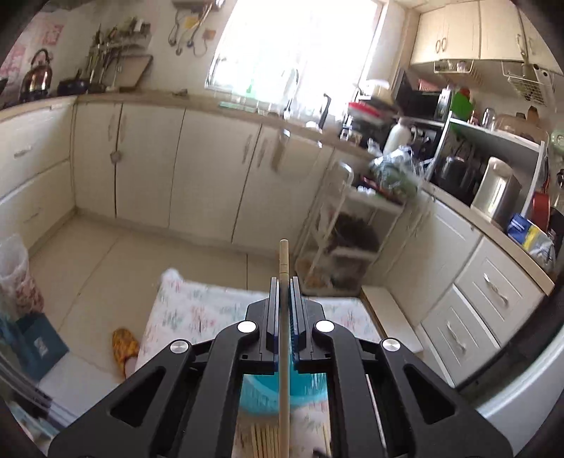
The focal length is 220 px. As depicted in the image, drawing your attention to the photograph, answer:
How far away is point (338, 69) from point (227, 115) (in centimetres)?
104.8

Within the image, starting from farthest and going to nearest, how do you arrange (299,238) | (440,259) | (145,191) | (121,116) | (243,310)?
(299,238) > (145,191) > (121,116) > (440,259) > (243,310)

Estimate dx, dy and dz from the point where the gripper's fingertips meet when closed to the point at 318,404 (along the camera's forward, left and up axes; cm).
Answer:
(14.1, -6.4, -26.0)

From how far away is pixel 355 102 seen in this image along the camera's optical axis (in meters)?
1.108

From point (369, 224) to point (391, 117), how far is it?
776mm

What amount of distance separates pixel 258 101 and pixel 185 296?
1356 millimetres

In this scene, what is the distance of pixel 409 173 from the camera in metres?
0.808

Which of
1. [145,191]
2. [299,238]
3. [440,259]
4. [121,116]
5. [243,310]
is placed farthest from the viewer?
[299,238]

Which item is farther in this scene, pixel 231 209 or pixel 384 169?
pixel 231 209

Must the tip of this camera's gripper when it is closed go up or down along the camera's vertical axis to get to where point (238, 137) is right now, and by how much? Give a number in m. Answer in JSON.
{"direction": "up", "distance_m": 0.450}

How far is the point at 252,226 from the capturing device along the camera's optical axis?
1153 mm

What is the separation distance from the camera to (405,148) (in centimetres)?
85.1

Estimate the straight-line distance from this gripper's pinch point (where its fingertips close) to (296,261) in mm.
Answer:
1052

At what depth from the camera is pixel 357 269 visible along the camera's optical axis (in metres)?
1.133

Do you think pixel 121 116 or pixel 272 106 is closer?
pixel 121 116

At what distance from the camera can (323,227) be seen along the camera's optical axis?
1056 mm

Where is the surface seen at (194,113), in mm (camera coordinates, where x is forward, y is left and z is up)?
(826, 386, 520)

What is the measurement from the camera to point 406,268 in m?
0.856

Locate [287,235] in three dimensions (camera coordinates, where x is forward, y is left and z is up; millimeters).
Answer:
(1200, -38, -34)

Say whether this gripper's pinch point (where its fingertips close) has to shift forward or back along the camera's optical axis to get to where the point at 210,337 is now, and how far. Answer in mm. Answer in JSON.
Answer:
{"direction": "forward", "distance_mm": 203}

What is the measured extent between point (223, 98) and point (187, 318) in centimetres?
140.6

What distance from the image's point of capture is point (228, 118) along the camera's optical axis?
863mm

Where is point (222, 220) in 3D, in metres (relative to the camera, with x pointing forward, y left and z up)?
(1.116, 0.304, 0.044)

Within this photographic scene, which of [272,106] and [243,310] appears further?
[272,106]

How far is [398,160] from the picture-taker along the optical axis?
82.5 cm

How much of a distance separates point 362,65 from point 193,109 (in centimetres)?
133.4

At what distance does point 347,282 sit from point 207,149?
3.284 feet
